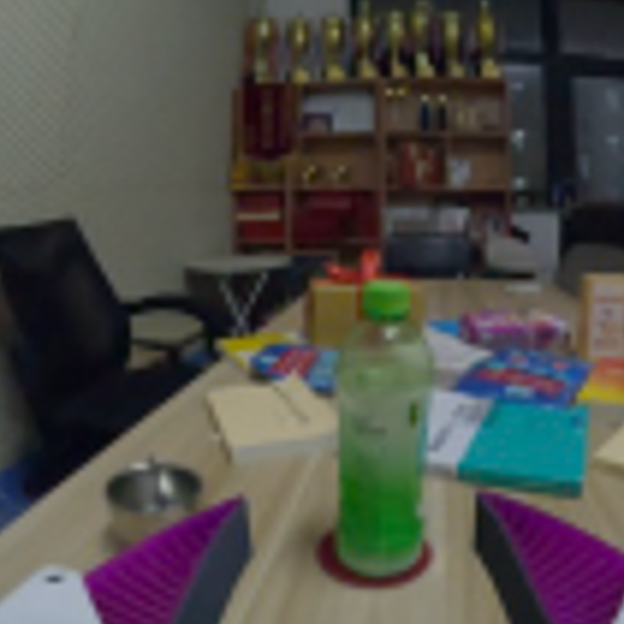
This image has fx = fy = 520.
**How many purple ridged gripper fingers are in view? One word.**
Two

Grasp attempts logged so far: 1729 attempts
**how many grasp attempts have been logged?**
1729 attempts

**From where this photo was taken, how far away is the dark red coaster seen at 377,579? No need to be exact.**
roughly 34 cm

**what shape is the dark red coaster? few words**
Round, a flat disc

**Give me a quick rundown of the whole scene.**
An office-like room with a long light wood table holding a green-capped bottle, a small metal bowl, and assorted books and packets. A black office chair is on the left, and shelves topped with a row of gold trophies stand at the back. Parts of the gripper show at the bottom edge.

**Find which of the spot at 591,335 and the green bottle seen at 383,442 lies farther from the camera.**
the spot at 591,335

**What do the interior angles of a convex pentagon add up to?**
They add up to 540 degrees.

